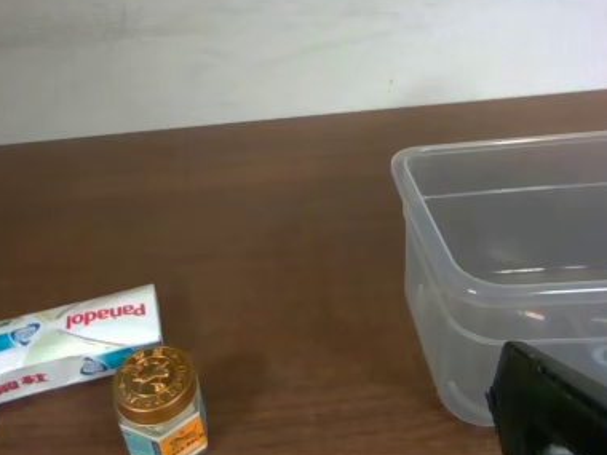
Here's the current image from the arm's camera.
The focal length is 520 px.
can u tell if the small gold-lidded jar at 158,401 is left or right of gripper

left

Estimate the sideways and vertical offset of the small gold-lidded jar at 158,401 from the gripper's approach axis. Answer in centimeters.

left by 4.0 centimeters, then down by 11.7 centimeters

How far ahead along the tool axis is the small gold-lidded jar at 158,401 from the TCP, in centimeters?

9.7 centimeters

